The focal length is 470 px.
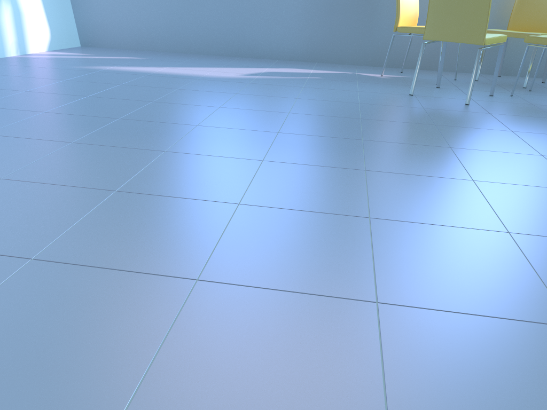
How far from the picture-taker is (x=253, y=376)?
71 centimetres

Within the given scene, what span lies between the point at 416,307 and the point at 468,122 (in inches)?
68.0

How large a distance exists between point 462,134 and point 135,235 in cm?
160

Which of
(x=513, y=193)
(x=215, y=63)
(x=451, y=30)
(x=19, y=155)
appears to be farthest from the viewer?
(x=215, y=63)

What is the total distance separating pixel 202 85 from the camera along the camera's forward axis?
9.61 ft

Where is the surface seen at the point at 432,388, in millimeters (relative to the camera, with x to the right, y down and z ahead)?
(237, 274, 704)

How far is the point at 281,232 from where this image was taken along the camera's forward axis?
1.15 meters

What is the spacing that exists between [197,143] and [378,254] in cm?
95

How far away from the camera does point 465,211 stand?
1326 millimetres

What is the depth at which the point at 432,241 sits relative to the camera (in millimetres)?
1144

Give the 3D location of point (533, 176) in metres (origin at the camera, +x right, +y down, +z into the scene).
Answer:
(0.90, -0.10, 1.63)

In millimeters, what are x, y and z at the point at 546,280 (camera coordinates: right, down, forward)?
(578, 160, 1004)

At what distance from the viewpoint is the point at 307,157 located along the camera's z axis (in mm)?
1702

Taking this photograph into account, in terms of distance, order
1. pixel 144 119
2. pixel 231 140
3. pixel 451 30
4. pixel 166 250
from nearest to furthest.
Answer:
pixel 166 250
pixel 231 140
pixel 144 119
pixel 451 30

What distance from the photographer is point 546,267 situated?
3.46ft

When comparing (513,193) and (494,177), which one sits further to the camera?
(494,177)

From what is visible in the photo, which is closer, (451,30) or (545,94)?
(451,30)

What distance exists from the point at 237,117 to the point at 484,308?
1.55m

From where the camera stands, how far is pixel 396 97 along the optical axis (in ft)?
9.48

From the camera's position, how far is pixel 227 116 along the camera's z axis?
2.22 metres

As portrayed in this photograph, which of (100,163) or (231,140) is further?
(231,140)

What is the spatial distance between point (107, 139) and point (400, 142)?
1.16 meters

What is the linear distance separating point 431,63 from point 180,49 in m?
2.28
